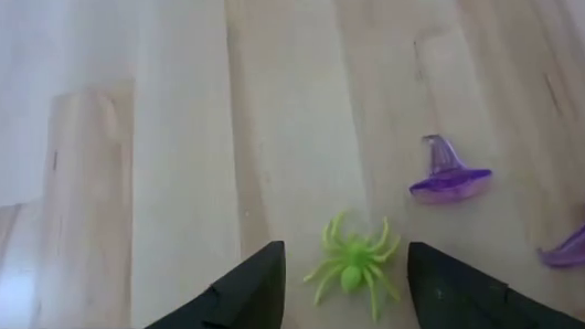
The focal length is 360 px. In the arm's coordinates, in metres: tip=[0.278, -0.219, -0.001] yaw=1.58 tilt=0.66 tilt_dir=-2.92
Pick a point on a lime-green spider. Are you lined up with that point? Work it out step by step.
Lime-green spider: at (352, 269)
Where the gripper would land if lowered vertically: (350, 259)
Error right in the picture ≈ 0.001 m
Error up in the picture ≈ -0.003 m
Picture right, in the arm's axes = (cos(yaw), sin(yaw)) = (cos(1.58), sin(1.58)) = (-0.009, 1.000)
Picture up, in the arm's axes = (-sin(yaw), cos(yaw)) = (-1.000, -0.009)
Move = error right × picture right + error up × picture up = 0.001 × (-0.009, 1.000) + (-0.003) × (-1.000, -0.009) = (0.003, 0.001) m
New position = tip + move = (0.278, -0.219) + (0.003, 0.001) = (0.281, -0.218) m
Distance to move = √(0.003² + 0.001²) = 0.003 m
Lined up (within 0.02 m)? 0.003 < 0.02, so yes
